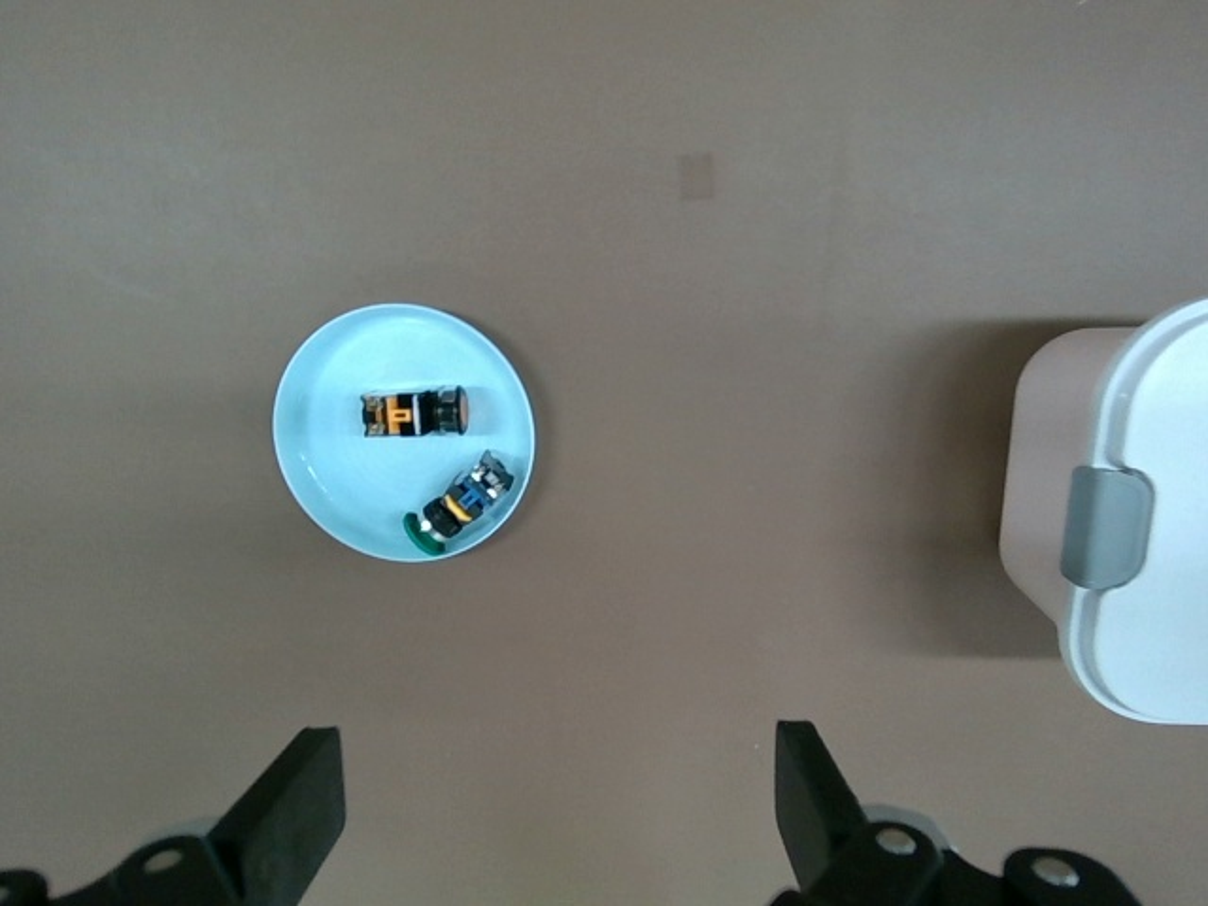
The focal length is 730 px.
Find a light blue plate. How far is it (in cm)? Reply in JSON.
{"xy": [325, 461], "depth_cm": 53.4}
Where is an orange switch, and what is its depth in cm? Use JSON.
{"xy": [412, 410], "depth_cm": 49.0}
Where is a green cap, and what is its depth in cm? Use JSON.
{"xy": [457, 508], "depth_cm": 50.5}
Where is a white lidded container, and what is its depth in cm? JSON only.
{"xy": [1140, 623], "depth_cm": 38.7}
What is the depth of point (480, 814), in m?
0.600
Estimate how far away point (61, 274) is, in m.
0.512
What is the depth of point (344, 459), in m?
0.534
